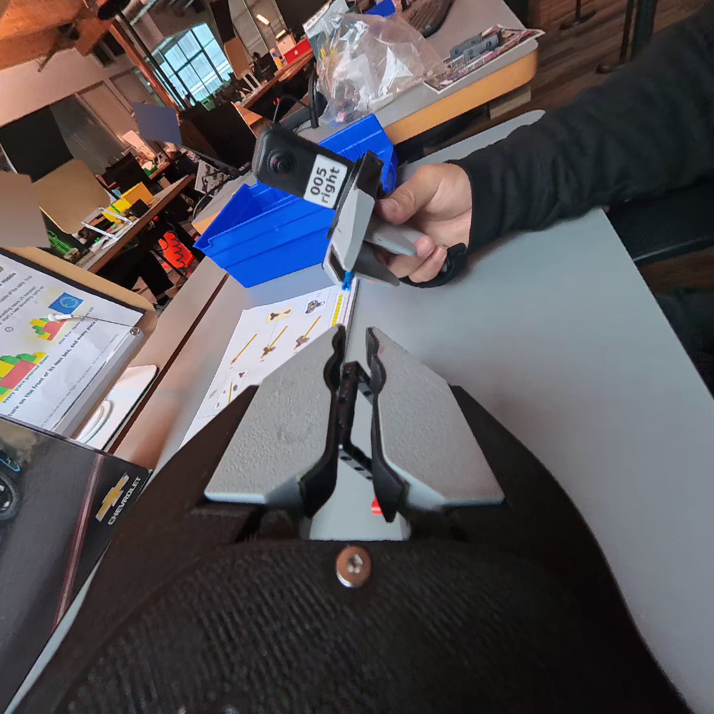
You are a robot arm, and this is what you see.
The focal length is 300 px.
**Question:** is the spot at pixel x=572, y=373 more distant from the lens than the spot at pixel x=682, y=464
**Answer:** yes

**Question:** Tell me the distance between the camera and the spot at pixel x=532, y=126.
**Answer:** 26.1 cm

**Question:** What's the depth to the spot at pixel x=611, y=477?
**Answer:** 16.4 cm

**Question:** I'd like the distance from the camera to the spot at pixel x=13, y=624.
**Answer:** 24.5 cm

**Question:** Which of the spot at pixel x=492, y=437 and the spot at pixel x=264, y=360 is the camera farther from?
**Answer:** the spot at pixel x=264, y=360

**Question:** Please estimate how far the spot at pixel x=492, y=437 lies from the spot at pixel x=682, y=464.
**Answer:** 15.7 cm

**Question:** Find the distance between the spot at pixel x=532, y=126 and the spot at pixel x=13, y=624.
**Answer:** 60.4 cm

